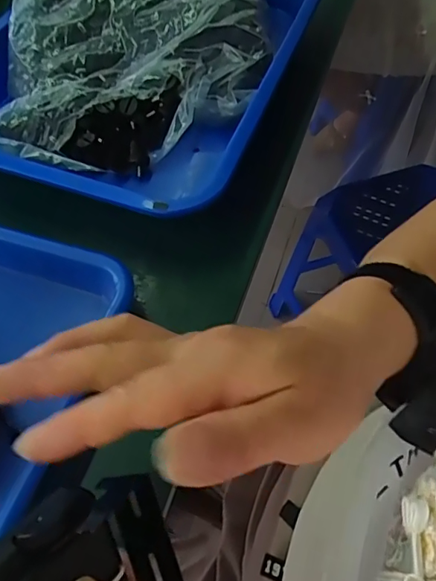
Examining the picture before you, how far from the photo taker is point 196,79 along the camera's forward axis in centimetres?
40.0

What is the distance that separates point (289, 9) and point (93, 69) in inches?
9.41

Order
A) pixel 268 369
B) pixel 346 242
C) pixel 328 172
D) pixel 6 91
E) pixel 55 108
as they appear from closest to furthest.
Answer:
pixel 268 369 < pixel 55 108 < pixel 6 91 < pixel 346 242 < pixel 328 172

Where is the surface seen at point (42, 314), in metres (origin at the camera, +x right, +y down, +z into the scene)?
(-0.115, 0.015, 0.331)

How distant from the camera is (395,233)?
12.86 inches

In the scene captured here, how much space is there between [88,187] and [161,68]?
0.485ft

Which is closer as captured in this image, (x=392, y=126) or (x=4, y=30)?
(x=4, y=30)

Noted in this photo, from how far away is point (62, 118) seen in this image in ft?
1.250

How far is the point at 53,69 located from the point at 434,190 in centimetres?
63.3

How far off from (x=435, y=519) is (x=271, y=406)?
0.097 m

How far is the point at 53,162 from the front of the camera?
0.377m

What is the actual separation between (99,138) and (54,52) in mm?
99

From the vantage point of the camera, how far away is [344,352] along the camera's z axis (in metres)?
0.204

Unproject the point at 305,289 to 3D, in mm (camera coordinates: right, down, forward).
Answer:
(217, -3, 1192)

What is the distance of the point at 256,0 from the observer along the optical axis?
44.1 centimetres

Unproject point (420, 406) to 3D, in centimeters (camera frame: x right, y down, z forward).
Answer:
(10.2, 5.8, 24.5)

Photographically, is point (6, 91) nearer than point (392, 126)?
Yes

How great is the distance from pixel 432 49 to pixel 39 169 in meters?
0.840

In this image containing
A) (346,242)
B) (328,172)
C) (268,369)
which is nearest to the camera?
(268,369)

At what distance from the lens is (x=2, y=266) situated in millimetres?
349

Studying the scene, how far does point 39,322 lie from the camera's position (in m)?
0.329

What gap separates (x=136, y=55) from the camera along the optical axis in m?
0.420

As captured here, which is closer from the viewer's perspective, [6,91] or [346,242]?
[6,91]
